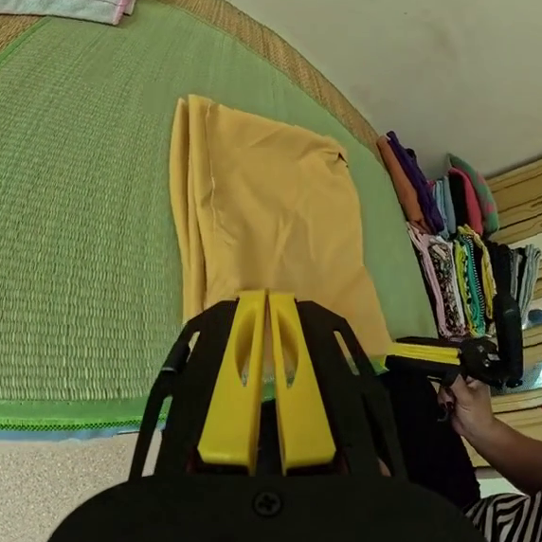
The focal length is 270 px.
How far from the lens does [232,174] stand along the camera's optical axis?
1.363 feet

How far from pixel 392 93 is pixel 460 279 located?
1035mm

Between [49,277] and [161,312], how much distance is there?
13.3cm

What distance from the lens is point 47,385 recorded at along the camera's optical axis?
181 mm

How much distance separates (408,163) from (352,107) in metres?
0.419

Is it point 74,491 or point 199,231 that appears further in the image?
point 74,491

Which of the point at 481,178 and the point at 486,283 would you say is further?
the point at 481,178

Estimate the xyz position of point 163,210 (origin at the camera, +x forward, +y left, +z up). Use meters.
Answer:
(0.342, 0.145, 0.084)

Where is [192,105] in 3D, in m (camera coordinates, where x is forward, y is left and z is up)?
(0.409, 0.134, 0.292)

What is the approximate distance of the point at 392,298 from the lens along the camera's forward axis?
77.8 centimetres

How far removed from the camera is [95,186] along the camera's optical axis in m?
0.284

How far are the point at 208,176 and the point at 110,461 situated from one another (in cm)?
97.8

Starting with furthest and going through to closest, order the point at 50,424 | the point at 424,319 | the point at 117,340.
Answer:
the point at 424,319, the point at 117,340, the point at 50,424

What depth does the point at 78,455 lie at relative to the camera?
0.613 metres

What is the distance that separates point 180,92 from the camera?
441 millimetres

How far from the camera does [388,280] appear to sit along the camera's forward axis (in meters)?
0.792

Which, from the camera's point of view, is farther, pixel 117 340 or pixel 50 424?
pixel 117 340

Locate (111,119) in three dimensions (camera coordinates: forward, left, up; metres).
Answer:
(0.326, 0.237, 0.234)

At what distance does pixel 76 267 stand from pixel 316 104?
944 millimetres

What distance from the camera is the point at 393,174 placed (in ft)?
4.110

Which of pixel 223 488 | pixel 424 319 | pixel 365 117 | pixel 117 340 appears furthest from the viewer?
pixel 365 117

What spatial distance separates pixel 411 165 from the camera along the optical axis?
122.6cm

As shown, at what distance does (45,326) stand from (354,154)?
41.55 inches
